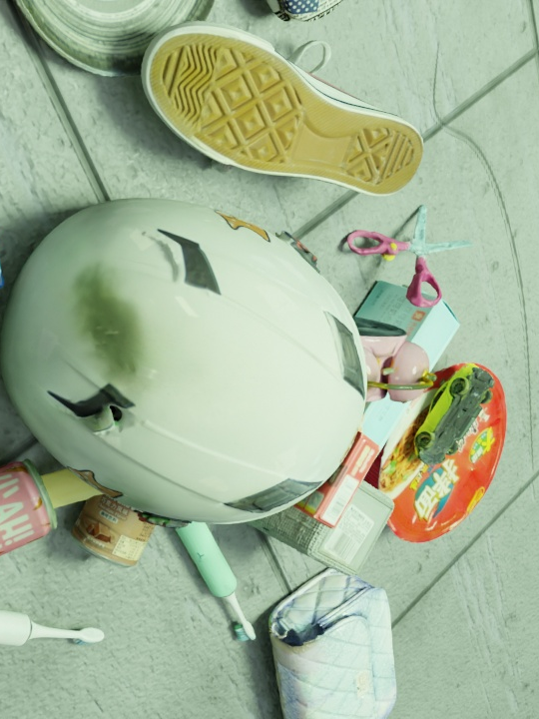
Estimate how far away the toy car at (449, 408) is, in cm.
86.5
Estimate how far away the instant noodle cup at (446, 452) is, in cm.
93.6
